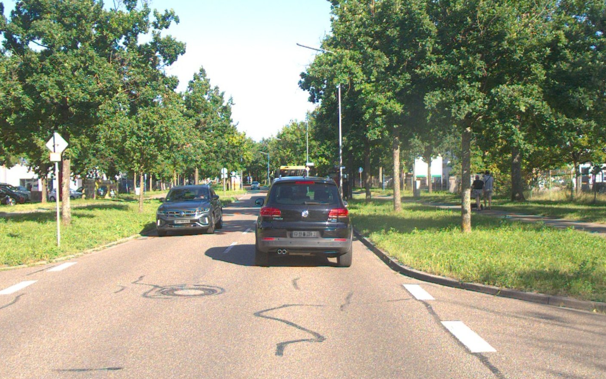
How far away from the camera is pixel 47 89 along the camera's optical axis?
21.8 m

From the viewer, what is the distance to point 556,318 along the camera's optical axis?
811 cm

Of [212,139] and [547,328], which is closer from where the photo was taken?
[547,328]

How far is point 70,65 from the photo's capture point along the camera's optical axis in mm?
22140

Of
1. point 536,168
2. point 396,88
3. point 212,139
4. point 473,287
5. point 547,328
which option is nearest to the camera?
point 547,328

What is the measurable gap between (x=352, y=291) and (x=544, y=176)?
4090cm

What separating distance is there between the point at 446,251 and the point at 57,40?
47.2 feet

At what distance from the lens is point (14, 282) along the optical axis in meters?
12.1

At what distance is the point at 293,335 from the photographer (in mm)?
7181

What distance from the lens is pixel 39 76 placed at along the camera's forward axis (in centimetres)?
2511

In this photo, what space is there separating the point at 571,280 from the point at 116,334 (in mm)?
6528

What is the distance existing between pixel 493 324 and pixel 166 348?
3.62m

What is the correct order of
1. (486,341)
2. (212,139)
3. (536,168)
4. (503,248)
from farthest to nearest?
1. (212,139)
2. (536,168)
3. (503,248)
4. (486,341)

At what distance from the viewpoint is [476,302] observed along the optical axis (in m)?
9.20

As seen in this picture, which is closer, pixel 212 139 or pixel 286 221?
pixel 286 221

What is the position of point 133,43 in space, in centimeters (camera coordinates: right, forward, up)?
(-633, 2597, 523)

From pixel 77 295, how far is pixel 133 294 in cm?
83

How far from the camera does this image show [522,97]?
14.7 meters

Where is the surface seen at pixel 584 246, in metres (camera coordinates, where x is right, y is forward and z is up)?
(5.47, 13.33, -1.05)

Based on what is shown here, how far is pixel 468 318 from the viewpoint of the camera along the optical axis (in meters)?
8.14

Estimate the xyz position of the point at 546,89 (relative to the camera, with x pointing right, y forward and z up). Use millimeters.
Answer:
(5845, 16451, 2286)

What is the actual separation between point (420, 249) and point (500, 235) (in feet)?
10.8

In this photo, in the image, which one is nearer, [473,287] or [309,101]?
[473,287]
